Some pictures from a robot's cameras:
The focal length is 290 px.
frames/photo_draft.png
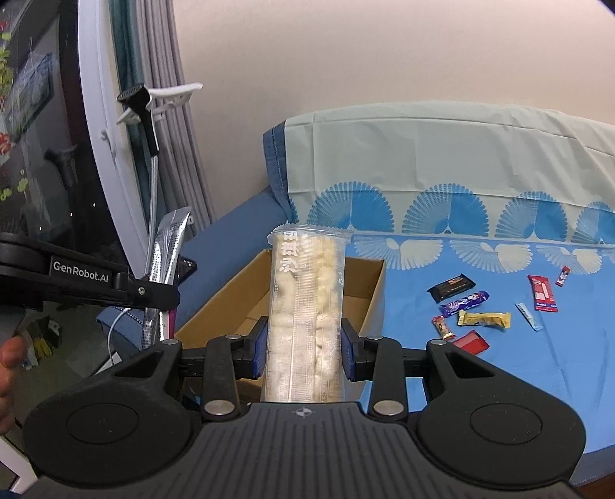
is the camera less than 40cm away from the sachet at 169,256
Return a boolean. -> true
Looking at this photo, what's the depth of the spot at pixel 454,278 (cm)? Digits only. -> 65.1
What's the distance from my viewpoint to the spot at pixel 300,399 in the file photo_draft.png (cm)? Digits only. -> 11.1
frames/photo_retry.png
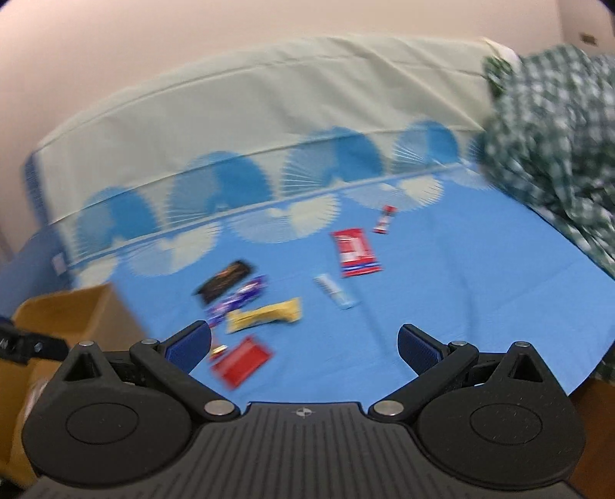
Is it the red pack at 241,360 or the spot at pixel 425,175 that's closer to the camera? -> red pack at 241,360
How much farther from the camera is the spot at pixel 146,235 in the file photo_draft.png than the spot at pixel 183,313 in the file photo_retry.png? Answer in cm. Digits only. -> 67.8
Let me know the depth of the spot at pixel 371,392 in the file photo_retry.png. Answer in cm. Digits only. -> 32.4
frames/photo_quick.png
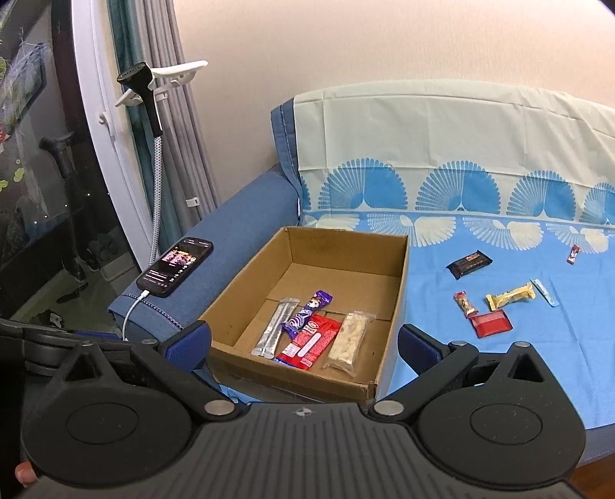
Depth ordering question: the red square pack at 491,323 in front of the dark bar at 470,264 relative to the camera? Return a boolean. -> true
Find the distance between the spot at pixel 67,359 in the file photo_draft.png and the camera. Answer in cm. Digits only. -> 100.5
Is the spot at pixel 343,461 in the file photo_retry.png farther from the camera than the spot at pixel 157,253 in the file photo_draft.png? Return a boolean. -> false
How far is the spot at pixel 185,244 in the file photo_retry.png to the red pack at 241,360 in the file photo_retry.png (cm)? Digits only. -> 38.7
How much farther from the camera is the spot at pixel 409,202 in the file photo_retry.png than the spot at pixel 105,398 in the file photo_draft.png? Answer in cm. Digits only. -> 61.9
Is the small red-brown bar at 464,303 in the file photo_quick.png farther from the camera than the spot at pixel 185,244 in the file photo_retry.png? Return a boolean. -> false
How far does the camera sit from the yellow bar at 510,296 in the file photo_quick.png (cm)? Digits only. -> 48.3
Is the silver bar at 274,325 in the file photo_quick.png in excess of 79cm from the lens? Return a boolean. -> false
